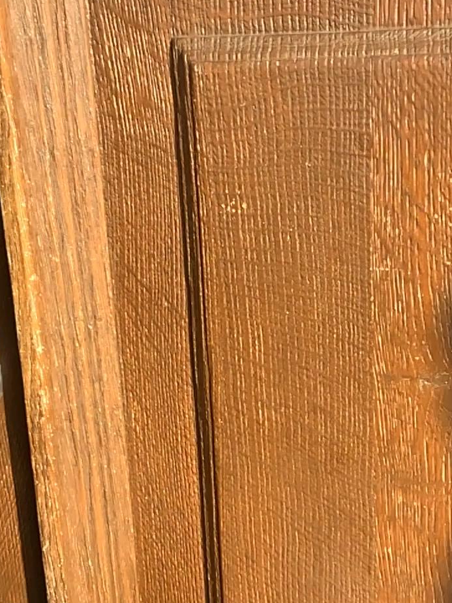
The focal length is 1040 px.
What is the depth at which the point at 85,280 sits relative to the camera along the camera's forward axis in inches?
27.1

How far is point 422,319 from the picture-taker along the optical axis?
61 centimetres

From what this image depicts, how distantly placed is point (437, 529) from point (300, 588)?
0.11 metres

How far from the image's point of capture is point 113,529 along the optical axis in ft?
2.45

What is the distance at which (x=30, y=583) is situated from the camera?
2.49 ft

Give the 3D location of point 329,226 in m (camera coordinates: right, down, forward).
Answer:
(0.06, -0.04, 0.62)

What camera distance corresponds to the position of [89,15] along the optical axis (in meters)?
0.64

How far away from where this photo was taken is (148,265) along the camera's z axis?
68 cm

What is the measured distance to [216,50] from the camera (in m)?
0.61

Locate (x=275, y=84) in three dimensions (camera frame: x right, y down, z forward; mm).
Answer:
(29, -125, 606)

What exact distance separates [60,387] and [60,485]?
70 mm

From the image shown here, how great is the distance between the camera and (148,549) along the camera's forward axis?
0.74 m

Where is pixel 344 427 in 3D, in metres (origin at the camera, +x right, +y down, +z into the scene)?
(0.07, 0.08, 0.65)

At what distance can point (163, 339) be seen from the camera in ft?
2.25
